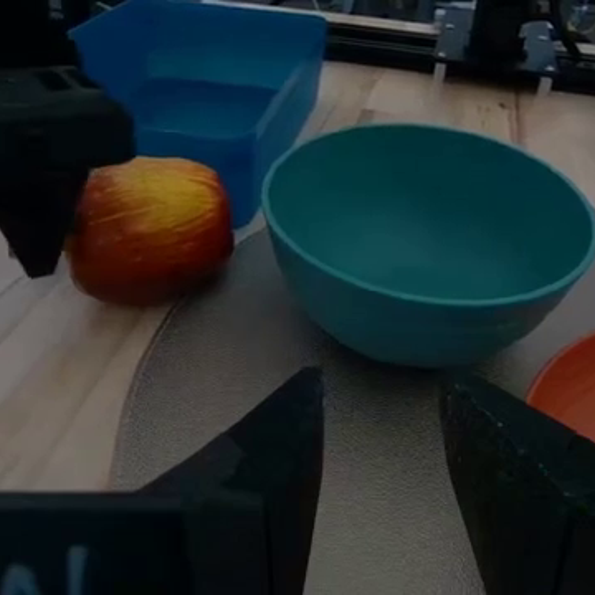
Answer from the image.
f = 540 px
**how much to move the arm left or right and up or down so it lines up with the apple
[centimeters]**
9.9 left, 0.6 up

**Looking at this frame, should the TCP go left to align with the bowl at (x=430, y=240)?**
no

**What depth does the camera see the bowl at? [centimeters] Leave out the unit.**
30.4

**What distance is the apple from the camera at? [centimeters] Leave out the unit.**
24.4

